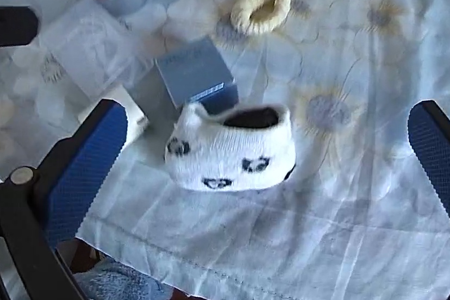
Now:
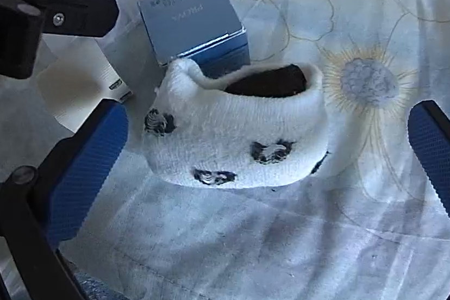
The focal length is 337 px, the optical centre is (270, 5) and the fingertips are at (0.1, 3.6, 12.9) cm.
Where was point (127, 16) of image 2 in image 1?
[142, 64]
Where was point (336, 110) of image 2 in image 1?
[303, 134]
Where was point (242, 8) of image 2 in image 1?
[231, 58]
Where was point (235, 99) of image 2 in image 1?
[231, 129]
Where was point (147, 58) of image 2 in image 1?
[160, 98]
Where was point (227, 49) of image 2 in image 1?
[223, 93]
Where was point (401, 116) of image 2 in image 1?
[353, 138]
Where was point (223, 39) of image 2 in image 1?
[219, 87]
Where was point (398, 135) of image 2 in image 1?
[349, 152]
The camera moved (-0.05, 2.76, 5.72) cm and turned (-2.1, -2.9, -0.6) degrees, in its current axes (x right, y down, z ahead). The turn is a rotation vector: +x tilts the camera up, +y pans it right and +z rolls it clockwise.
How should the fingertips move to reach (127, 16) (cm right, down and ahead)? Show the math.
Match in image 1: (142, 64)
Lens distortion: large, but it has little effect on this depth
Corrected for the turn = (142, 64) rotated by (2.1, 2.9, 0.6) degrees = (161, 49)
Parallax in x = 161 - 127 = 34 px
Pixels from centre = 161 - 270 = -109 px
Depth = (focal length * move right - pixels from centre * move ahead) / parallax = (337 * (-0.05) - (-109) * 5.72) / 34 = (-16.85 - (-623.48)) / 34 = 606.63 / 34 = 17.8 cm
Right of the camera ~ -8.1 cm
Down from the camera ~ 0.6 cm
Offset = (right, down, depth) - fingertips = (-8.1, 0.6, 17.8) - (0.1, 3.6, 12.9) = (-8.2, -3.0, 4.9) cm
Between the fingers? no
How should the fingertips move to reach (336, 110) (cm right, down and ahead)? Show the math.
Match in image 1: (303, 134)
Lens distortion: small
Corrected for the turn = (303, 134) rotated by (2.1, 2.9, 0.6) degrees = (318, 121)
Parallax in x = 318 - 336 = -18 px
Pixels from centre = 318 - 270 = 48 px
Depth = (focal length * move right - pixels from centre * move ahead) / parallax = (337 * (-0.05) - 48 * 5.72) / (-18) = (-16.85 - 274.56) / (-18) = -291.41 / (-18) = 16.2 cm
Right of the camera ~ 3.3 cm
Down from the camera ~ 5.3 cm
Offset = (right, down, depth) - fingertips = (3.3, 5.3, 16.2) - (0.1, 3.6, 12.9) = (3.2, 1.7, 3.3) cm
Between the fingers? no
